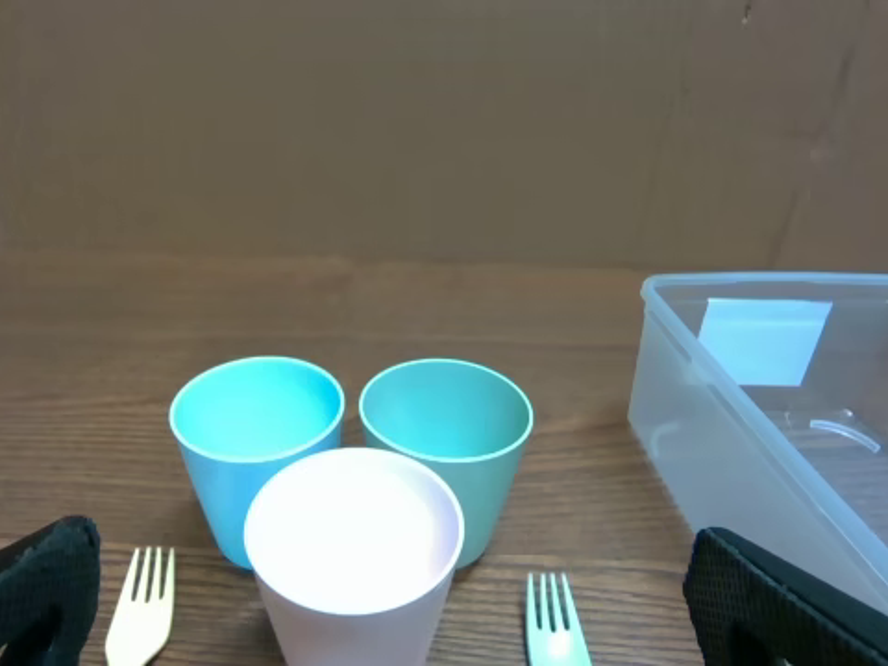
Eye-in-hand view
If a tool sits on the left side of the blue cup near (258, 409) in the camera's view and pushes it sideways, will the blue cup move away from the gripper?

No.

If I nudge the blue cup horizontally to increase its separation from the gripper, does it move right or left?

Left.

